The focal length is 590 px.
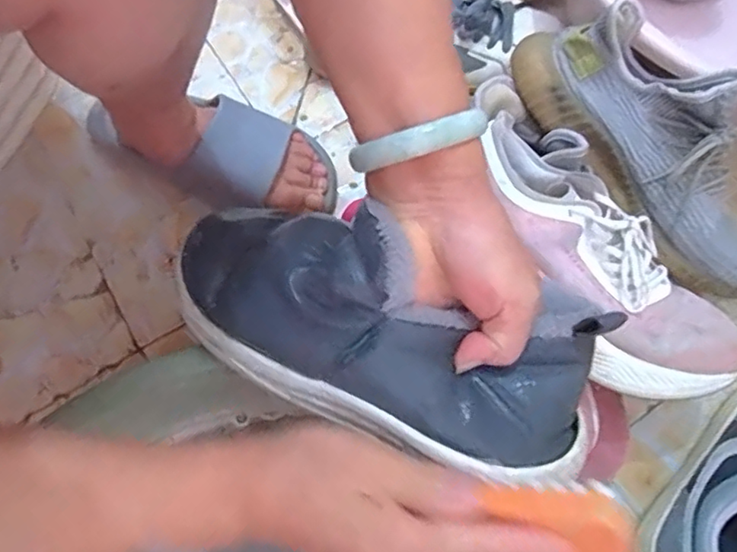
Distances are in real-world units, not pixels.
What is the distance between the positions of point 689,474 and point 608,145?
27.8 cm

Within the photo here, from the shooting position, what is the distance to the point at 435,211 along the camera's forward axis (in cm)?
30.0

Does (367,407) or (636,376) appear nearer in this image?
(367,407)

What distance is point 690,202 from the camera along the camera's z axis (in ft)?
1.633

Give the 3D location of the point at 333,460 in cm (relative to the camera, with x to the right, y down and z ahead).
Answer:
(-1.7, 8.6, 28.4)

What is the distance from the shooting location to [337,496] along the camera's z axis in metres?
0.277

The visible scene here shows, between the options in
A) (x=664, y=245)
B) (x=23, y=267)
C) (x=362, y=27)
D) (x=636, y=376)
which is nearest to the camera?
(x=362, y=27)

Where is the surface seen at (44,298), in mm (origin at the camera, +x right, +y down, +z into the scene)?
(-316, 21, 568)

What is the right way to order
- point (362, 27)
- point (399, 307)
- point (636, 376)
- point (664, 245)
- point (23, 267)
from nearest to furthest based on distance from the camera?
1. point (362, 27)
2. point (399, 307)
3. point (636, 376)
4. point (664, 245)
5. point (23, 267)

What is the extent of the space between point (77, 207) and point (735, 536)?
62.8cm

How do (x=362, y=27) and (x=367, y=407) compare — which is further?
(x=367, y=407)

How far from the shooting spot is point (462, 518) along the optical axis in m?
0.283

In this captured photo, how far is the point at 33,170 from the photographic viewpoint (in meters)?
0.598

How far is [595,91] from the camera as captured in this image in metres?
0.497

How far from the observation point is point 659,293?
0.465 m

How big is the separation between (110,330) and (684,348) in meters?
0.491

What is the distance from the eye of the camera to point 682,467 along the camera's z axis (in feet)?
1.652

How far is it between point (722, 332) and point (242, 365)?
1.160 ft

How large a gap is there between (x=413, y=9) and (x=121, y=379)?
43.4 centimetres

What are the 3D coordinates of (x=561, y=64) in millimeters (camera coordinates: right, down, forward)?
(165, -182, 498)

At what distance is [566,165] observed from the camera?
47.4cm

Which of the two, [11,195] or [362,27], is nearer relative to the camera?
[362,27]

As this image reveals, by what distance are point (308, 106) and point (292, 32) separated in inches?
3.83
